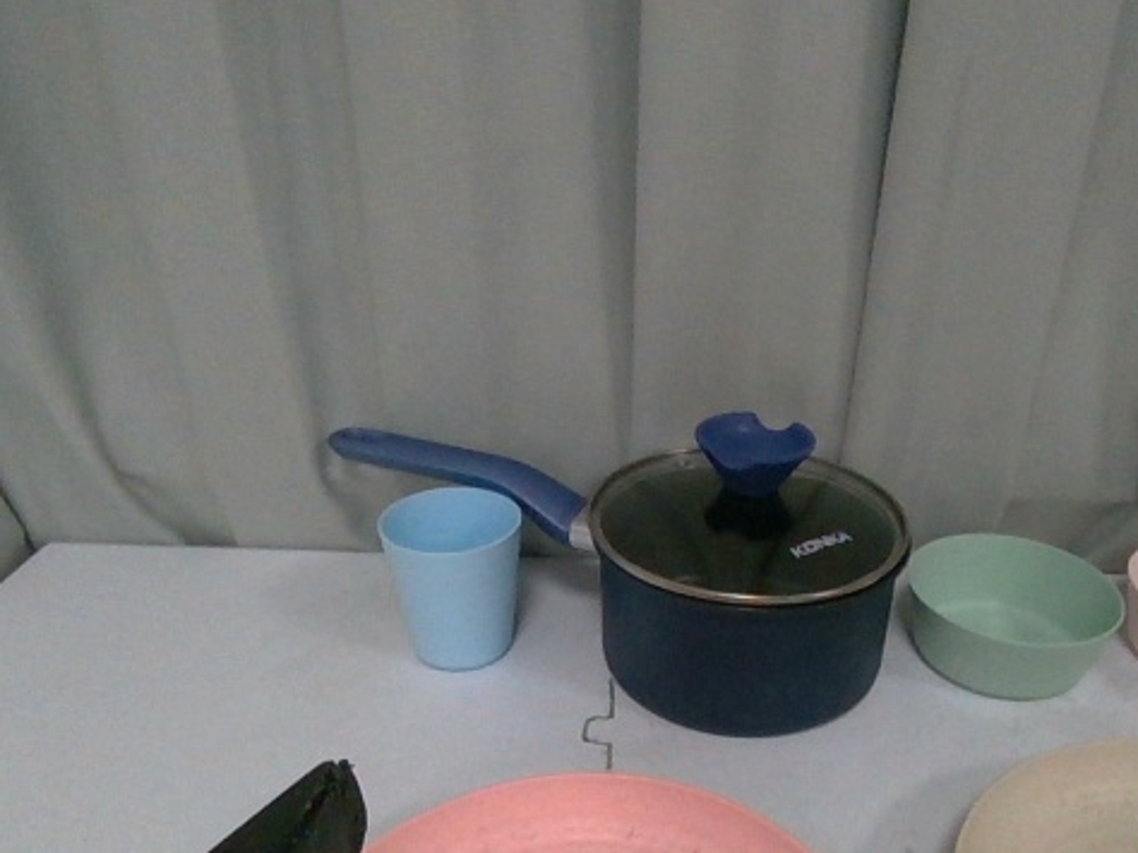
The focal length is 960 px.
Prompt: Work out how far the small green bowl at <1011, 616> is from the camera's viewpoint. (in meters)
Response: approx. 0.594 m

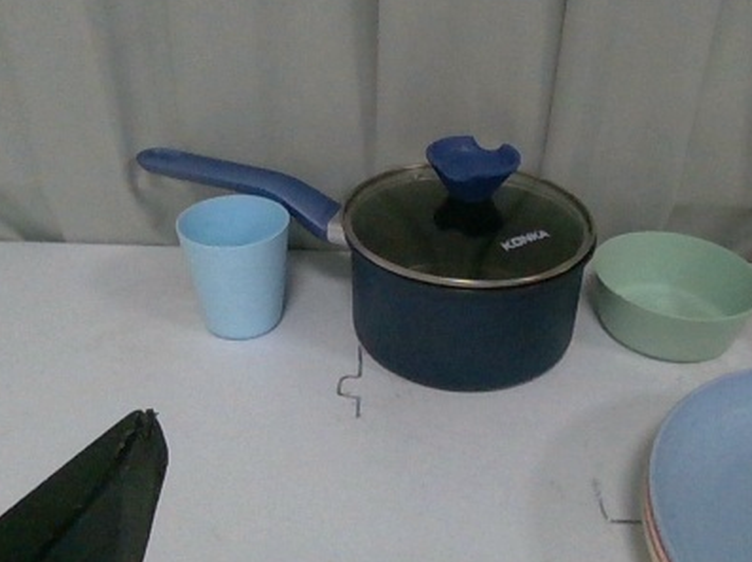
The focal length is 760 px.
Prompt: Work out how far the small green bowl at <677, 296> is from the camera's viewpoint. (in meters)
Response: approx. 0.594 m

